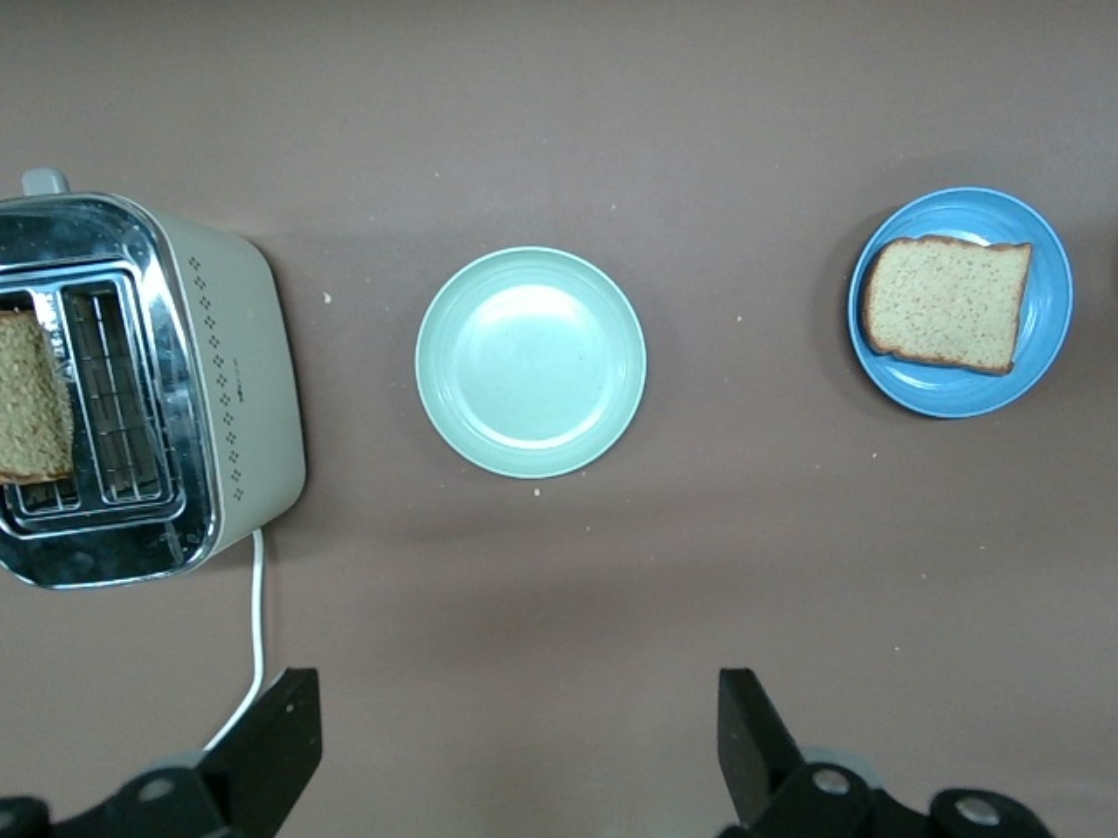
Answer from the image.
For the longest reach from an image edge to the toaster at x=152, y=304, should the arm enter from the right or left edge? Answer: right
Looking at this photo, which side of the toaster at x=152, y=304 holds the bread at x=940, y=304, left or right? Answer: right
